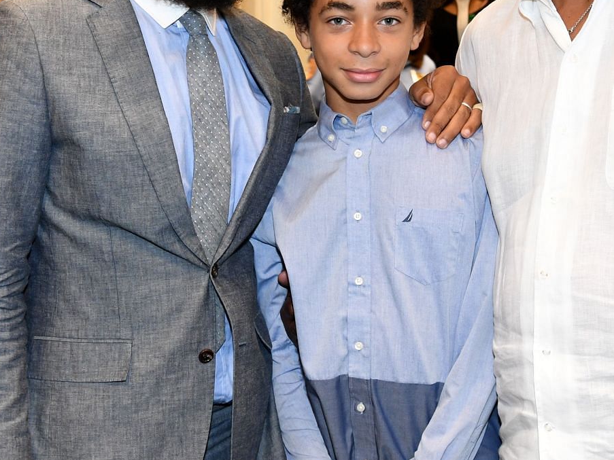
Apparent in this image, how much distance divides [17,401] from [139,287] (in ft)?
0.81

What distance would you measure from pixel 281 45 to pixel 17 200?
635mm

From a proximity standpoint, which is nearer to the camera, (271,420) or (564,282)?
(564,282)

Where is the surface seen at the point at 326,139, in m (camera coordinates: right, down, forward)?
(0.03, -0.16, 1.74)

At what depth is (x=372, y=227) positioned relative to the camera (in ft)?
5.46

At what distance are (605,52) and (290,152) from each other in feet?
1.89

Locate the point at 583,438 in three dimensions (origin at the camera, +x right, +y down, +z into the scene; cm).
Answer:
(40, 30, 148)

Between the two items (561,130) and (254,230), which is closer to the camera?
(561,130)

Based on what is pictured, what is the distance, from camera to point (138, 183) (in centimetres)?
155

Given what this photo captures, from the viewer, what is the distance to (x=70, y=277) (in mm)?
1595

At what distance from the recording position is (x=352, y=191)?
168 centimetres

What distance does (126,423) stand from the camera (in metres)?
1.59

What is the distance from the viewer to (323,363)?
1.67 metres

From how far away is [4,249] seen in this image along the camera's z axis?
1.54 m

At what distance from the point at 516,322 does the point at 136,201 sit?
1.98 feet

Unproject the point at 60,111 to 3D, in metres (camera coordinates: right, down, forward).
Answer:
(-0.37, -0.18, 1.53)

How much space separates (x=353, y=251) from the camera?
1664 millimetres

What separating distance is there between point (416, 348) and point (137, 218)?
1.60 feet

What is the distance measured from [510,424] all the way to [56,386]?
701mm

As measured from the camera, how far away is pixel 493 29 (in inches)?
67.9

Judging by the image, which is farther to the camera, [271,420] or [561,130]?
[271,420]
